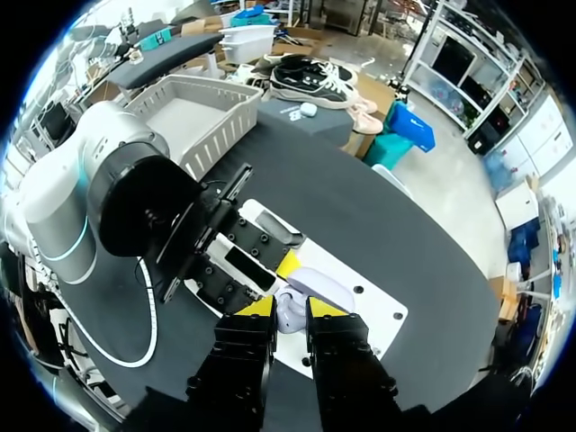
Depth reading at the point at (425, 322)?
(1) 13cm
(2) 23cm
(2)
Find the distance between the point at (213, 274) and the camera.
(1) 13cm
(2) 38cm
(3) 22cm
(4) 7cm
(1)
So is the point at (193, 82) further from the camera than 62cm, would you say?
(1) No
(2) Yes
(1)
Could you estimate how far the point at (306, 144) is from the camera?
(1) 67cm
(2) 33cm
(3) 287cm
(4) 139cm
(2)
